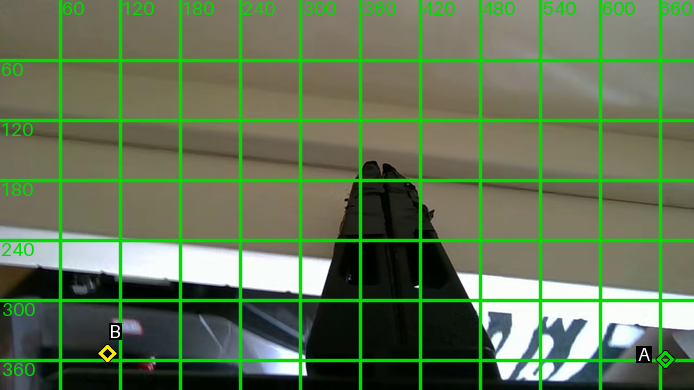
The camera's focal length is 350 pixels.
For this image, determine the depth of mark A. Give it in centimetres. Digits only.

73.9

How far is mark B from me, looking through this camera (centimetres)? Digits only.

43.5

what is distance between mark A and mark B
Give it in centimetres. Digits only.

105.8

